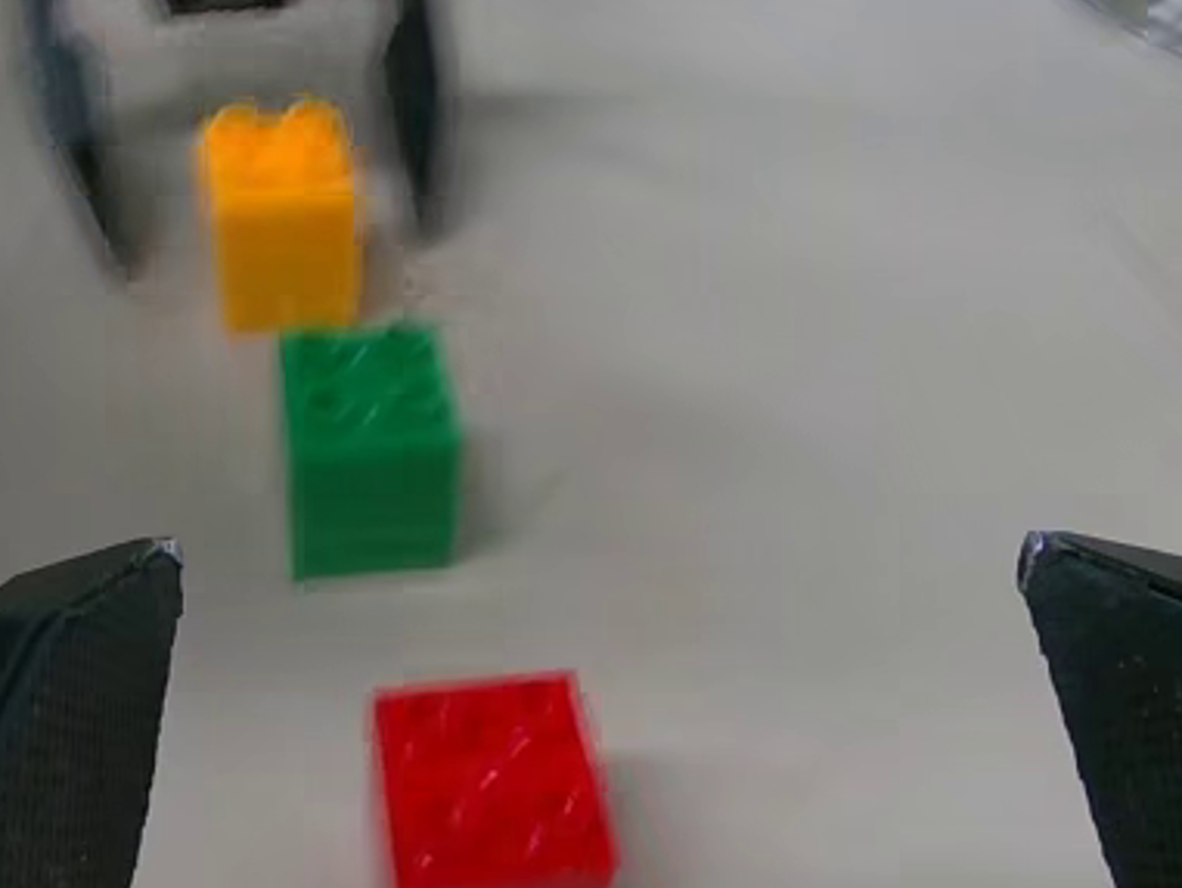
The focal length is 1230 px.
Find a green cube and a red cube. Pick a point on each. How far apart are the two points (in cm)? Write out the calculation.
Green cube: at (367, 398), depth ≈ 21.1 cm
Red cube: at (491, 793), depth ≈ 16.5 cm
Gap in the image plane ≈ 5.9 cm
Depth gap = 21.1 − 16.5 = 4.6 cm
Straight-line distance = √(gap in the image plane² + depth gap²) = √(5.9² + 4.6²) = 7.5 cm
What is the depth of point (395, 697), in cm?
17.2
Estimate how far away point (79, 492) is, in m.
0.228
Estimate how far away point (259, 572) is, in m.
0.221
